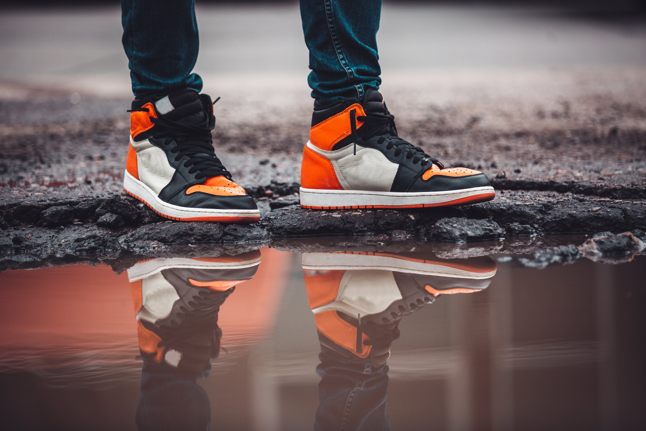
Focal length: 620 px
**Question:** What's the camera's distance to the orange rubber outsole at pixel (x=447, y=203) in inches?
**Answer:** 38.3 in

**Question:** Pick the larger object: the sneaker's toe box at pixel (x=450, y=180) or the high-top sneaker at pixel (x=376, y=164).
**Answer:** the high-top sneaker

